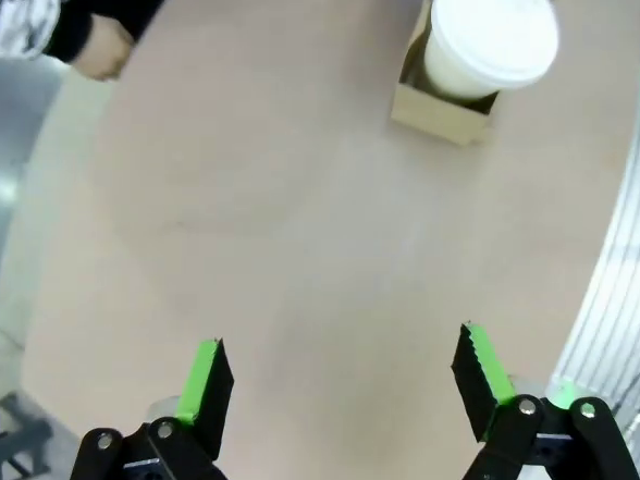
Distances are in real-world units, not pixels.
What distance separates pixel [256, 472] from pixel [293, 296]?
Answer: Estimated: 20.9 cm.
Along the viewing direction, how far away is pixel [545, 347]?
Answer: Its depth is about 36.1 cm.
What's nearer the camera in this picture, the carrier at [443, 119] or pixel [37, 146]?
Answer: That would be the carrier at [443, 119].
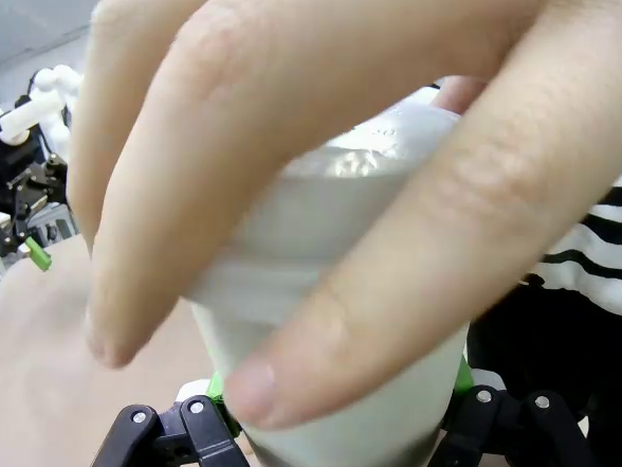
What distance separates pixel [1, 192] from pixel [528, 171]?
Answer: Estimated: 46.0 cm.
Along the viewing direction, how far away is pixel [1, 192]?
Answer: Its depth is about 32.1 cm.
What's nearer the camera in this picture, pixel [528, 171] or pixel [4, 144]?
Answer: That would be pixel [528, 171].
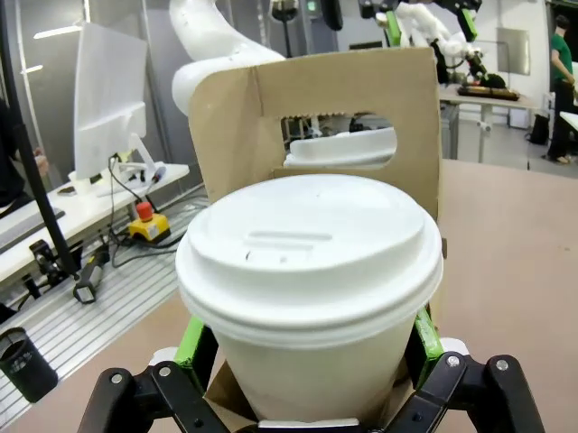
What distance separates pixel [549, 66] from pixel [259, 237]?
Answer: Estimated: 606.9 cm.
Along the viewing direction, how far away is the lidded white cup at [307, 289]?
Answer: Its depth is about 6.8 cm.
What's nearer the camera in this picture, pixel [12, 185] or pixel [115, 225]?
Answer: That would be pixel [115, 225].
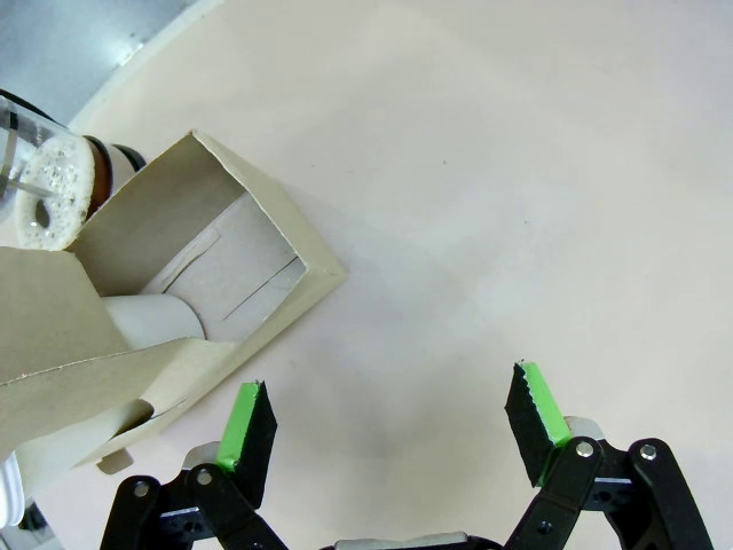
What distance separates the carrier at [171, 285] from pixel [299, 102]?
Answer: Estimated: 14.9 cm.
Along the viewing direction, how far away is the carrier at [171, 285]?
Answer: Its depth is about 26.0 cm.
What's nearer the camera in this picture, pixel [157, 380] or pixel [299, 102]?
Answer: That would be pixel [157, 380].
